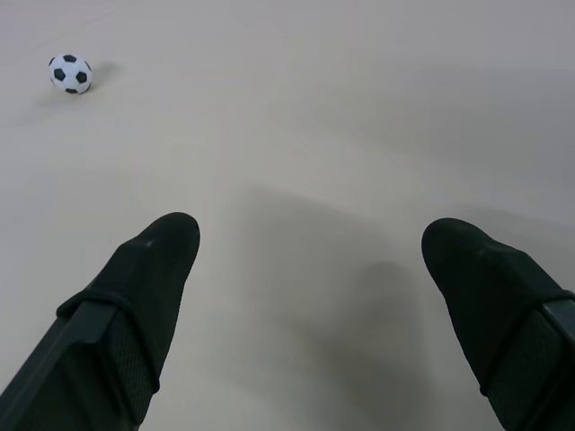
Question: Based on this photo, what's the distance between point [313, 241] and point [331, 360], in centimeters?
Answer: Around 4.2 centimeters.

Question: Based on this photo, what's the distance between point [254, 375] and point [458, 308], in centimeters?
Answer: Around 5.8 centimeters.

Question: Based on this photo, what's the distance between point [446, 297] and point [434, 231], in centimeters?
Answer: Around 1.8 centimeters.

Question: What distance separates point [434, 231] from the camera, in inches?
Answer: 3.7 inches.

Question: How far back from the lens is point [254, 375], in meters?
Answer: 0.101 meters from the camera.

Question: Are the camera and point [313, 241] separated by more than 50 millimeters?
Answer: yes

